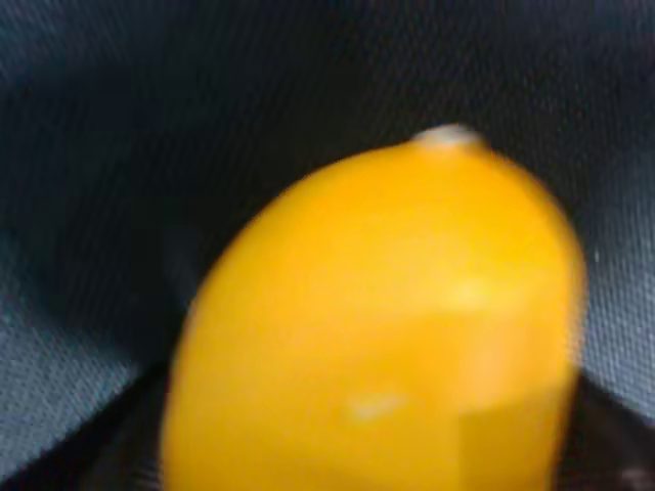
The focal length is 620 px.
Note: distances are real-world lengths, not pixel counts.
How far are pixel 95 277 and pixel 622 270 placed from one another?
10.4cm

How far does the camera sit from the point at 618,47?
0.11 metres

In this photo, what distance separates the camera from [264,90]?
4.16 inches

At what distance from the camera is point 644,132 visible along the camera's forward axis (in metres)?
0.11

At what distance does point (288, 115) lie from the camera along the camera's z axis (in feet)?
0.35

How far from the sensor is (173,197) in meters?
0.11

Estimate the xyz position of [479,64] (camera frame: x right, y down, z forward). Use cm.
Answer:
(2.6, -3.0, 10.6)

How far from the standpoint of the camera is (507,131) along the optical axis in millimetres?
112

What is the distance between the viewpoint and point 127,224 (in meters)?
0.12

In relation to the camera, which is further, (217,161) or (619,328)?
(619,328)

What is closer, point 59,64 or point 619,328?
point 59,64

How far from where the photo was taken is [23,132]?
10.6 cm

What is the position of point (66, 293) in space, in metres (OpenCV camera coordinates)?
(-0.050, 0.010, 0.120)

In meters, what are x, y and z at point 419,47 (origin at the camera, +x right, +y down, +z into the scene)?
(0.015, -0.032, 0.104)

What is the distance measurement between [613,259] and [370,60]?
0.06m

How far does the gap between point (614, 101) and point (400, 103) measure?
0.04m

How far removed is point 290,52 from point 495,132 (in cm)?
3.9

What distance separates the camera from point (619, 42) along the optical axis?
0.11 m

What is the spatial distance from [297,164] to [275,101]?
0.039 ft

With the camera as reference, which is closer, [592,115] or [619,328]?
[592,115]
